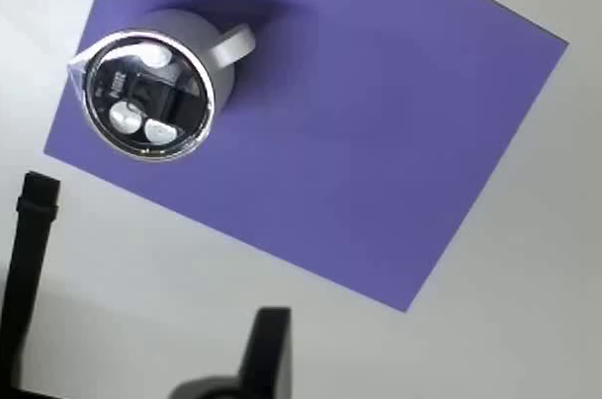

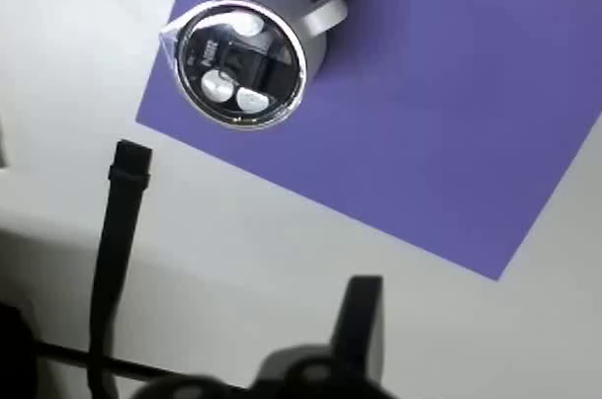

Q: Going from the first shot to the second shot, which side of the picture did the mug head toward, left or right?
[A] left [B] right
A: B
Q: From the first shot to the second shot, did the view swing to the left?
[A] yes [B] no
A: A
